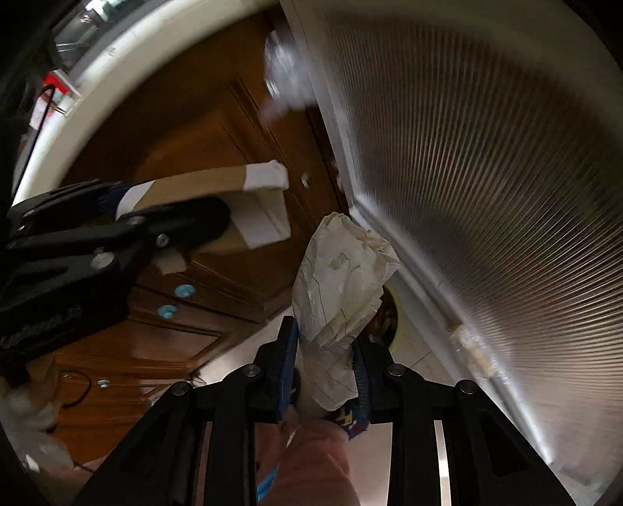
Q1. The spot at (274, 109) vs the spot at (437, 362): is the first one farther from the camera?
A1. no

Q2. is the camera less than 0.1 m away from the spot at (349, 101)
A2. no

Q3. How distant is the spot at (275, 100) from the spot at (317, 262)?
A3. approximately 0.242 m

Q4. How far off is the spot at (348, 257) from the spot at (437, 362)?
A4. approximately 0.530 m

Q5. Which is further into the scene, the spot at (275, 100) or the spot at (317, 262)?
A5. the spot at (275, 100)

